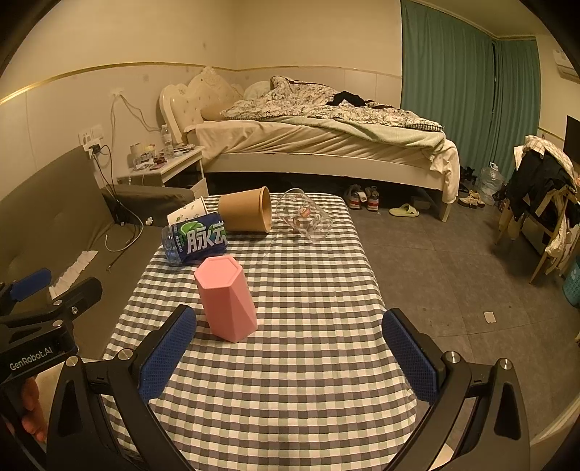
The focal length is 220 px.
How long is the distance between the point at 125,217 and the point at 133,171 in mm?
362

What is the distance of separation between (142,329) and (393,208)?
1.684 m

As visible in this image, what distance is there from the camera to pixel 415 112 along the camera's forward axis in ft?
7.316

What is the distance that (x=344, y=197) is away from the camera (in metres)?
1.667

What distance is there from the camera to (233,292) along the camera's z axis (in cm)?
21.7

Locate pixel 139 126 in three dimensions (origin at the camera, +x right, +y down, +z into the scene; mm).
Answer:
(-994, -772, 1070)

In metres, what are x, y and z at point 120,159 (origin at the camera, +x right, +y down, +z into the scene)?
(-1.032, -0.511, 0.998)

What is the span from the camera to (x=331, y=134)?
4.122ft

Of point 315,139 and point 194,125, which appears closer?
point 315,139

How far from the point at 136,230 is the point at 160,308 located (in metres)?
0.729

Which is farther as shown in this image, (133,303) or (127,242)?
(127,242)

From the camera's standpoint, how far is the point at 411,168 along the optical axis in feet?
4.130

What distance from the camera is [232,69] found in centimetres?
213.9

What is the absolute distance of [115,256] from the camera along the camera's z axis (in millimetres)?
682

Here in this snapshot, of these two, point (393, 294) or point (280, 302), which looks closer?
point (280, 302)

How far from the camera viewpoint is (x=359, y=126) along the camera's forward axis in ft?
3.935

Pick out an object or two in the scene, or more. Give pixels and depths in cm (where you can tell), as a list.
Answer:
- brown paper cup [246, 213]: 39.1 cm
- blue water bottle [195, 239]
- checked table [308, 326]: 27.5 cm
- pink hexagonal cup [226, 299]: 21.5 cm
- clear glass cup [304, 215]

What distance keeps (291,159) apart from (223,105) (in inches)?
32.53
